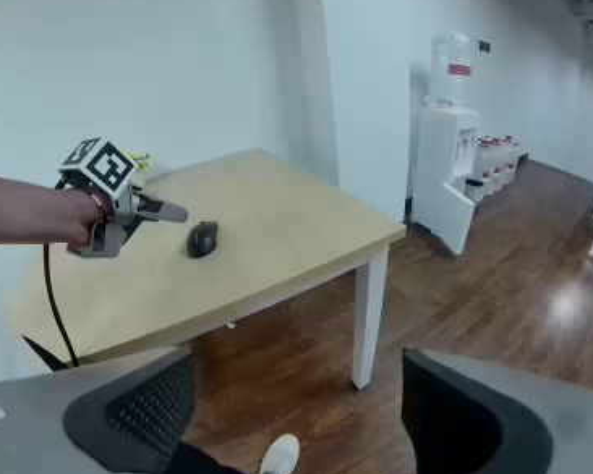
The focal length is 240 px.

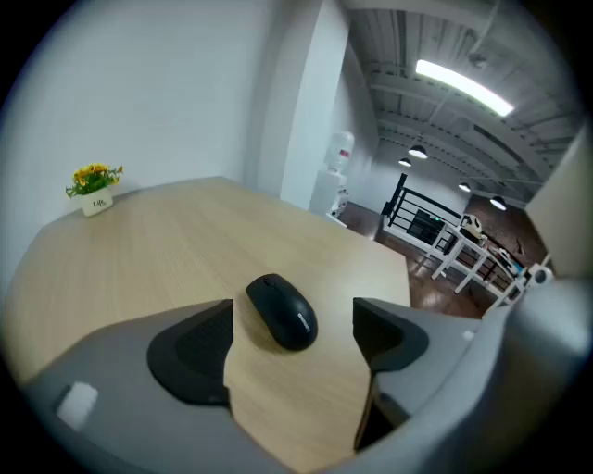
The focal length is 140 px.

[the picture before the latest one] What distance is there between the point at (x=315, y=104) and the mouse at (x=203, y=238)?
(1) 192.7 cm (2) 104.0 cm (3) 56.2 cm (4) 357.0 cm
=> 2
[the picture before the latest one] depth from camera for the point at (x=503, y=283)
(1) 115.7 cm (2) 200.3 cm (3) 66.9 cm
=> 1
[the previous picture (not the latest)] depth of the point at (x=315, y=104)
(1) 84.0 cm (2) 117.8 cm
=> 2
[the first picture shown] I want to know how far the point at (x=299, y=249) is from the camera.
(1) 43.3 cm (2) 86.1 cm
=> 1
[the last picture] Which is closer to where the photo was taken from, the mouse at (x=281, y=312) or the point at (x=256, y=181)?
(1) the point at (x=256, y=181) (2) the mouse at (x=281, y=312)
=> 2
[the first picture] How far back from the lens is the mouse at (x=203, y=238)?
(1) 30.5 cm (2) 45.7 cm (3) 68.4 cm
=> 2
